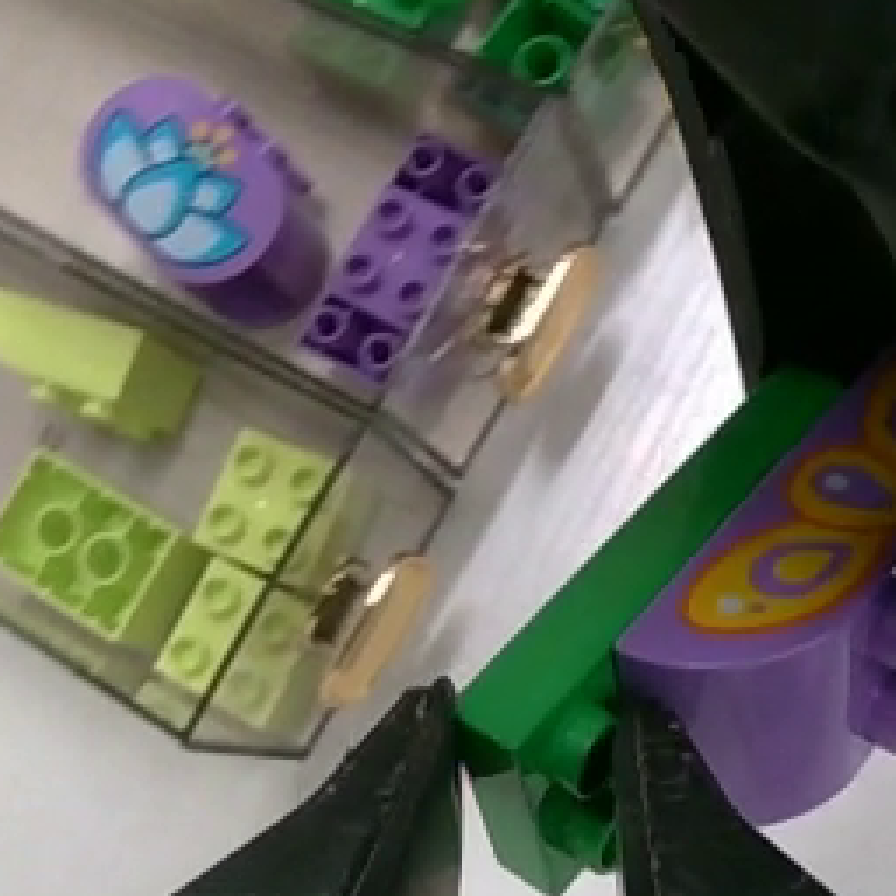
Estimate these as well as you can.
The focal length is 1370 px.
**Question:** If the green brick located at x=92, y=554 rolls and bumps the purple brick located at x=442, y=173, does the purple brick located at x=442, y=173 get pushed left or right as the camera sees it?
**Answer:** Right

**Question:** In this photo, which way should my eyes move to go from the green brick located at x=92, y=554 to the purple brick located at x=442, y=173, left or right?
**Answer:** Right

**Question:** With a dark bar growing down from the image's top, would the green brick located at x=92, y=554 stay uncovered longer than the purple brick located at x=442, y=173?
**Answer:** Yes

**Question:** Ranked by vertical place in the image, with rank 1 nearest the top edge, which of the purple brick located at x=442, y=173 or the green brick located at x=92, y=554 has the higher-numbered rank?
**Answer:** The green brick

